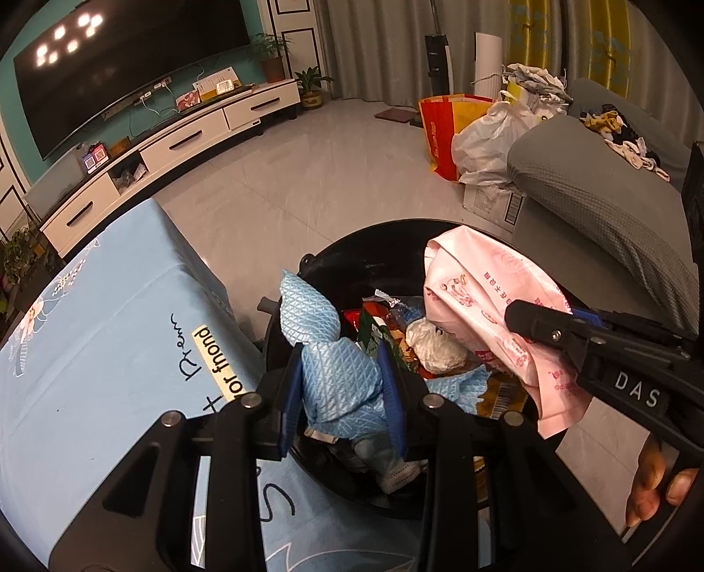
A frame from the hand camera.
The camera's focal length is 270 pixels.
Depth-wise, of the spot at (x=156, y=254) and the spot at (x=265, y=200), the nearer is the spot at (x=156, y=254).
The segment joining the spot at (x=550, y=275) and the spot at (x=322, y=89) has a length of 233.9 centimeters.
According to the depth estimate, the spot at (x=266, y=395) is 8.1 centimeters from the camera.
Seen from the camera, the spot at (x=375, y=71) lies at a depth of 168.4 centimeters.
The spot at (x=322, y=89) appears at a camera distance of 196.5 centimeters.
